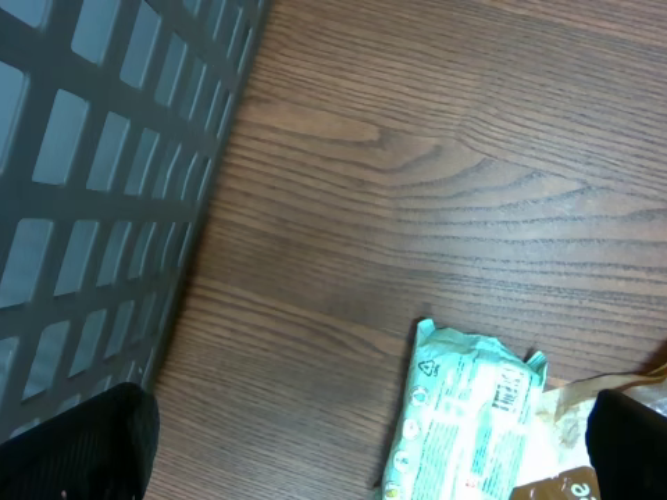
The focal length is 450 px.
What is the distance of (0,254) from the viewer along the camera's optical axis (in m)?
0.12

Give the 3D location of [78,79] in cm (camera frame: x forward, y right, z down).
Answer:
(13.3, -7.2, -4.9)

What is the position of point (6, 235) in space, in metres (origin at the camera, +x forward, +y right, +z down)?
(0.125, -0.086, -0.004)

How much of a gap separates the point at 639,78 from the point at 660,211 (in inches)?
3.20

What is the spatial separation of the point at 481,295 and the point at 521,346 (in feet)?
0.13

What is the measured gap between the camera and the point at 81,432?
78mm

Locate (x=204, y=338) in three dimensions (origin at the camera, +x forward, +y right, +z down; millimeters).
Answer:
(298, -83, 57)

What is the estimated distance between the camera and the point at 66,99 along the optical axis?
0.430 feet

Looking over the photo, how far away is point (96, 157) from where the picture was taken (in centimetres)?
15.4

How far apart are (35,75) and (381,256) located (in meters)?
0.20

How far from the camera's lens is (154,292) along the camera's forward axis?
24.6 cm

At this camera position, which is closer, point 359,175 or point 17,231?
point 17,231

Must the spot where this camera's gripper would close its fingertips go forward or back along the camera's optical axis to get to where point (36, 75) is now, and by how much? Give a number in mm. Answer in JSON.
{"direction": "forward", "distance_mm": 23}

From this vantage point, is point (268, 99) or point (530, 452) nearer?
point (530, 452)

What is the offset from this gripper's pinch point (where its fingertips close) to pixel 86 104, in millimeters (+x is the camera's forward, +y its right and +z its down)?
(46, -80, -78)

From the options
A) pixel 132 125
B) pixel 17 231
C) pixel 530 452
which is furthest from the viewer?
pixel 530 452

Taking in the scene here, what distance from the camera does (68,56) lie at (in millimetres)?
126

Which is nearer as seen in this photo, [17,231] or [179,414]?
[17,231]

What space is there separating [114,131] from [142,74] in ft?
0.08

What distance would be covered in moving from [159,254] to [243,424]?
0.13m

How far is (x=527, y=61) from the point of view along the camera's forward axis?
266 millimetres

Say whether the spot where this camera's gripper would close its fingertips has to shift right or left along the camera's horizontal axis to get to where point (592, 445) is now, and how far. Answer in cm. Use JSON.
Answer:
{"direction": "right", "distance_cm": 4.8}

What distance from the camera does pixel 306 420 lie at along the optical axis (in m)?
0.29

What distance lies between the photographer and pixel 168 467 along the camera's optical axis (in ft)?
1.00

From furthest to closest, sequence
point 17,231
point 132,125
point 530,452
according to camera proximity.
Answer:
point 530,452 > point 132,125 > point 17,231

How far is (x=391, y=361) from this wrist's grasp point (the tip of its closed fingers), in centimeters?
19.3

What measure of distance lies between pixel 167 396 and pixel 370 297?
14.9cm
